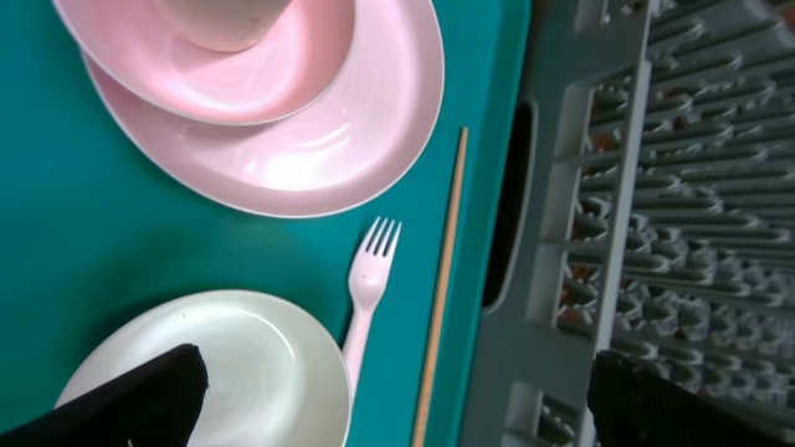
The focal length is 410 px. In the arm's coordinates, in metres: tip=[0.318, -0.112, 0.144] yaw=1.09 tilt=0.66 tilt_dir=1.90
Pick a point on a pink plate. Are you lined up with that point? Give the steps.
Pink plate: pixel (302, 167)
Spot straight below the gripper: (290, 298)
Offset right in the picture ≈ 0.015 m
Offset up in the picture ≈ 0.066 m
Picture right, in the arm's axes = (cos(yaw), sin(yaw)) = (cos(1.09), sin(1.09)) = (0.462, 0.887)
Picture up, in the arm's axes = (-sin(yaw), cos(yaw)) = (-0.887, 0.462)
Move = offset right · picture right + offset up · picture up = 0.015 · (0.462, 0.887) + 0.066 · (-0.887, 0.462) = (-0.052, 0.044) m
Target = tip + move = (0.318, -0.112) + (-0.052, 0.044) = (0.266, -0.068) m
Length of the move = √((-0.052)² + 0.044²) = 0.068 m
Lined up (within 0.02 m)? 0.068 ≥ 0.02, so no
